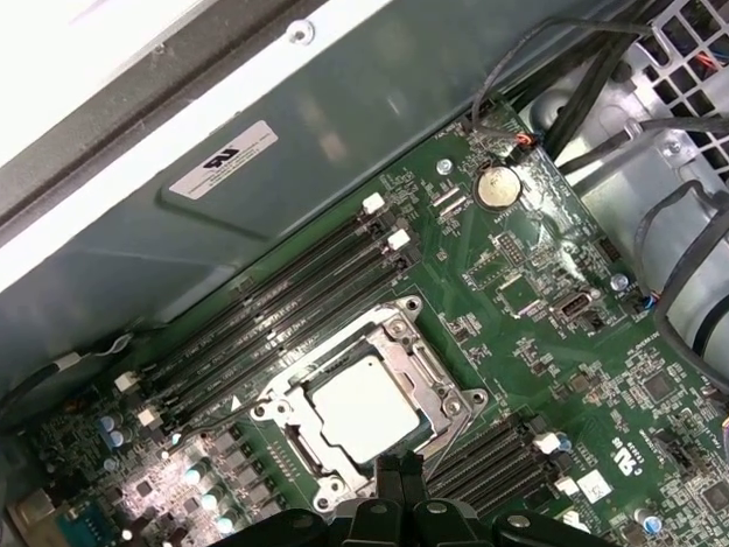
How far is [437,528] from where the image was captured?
0.324 feet

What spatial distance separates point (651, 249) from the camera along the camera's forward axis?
0.765 feet

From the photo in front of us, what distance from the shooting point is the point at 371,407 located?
0.723ft

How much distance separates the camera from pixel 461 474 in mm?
221

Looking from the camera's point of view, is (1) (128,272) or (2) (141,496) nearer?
(1) (128,272)

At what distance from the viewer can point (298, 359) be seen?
23.0cm

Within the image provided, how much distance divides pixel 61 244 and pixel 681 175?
0.27 metres

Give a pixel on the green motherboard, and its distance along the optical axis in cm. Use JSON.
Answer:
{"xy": [540, 344], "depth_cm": 22.3}

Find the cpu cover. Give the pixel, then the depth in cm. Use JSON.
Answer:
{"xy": [426, 364], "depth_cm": 22.0}

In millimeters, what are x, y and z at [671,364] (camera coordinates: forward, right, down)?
(219, 147, 44)

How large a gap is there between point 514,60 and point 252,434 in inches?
8.58

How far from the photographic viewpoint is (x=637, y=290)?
8.63 inches

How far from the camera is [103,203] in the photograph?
85 millimetres

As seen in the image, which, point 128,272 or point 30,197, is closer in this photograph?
point 30,197

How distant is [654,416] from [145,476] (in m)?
0.26

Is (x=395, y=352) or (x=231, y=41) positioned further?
(x=395, y=352)

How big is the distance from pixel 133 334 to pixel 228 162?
13.9cm

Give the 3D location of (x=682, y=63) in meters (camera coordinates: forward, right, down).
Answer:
(0.204, 0.141, -0.093)

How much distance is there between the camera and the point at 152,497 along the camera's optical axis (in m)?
0.23
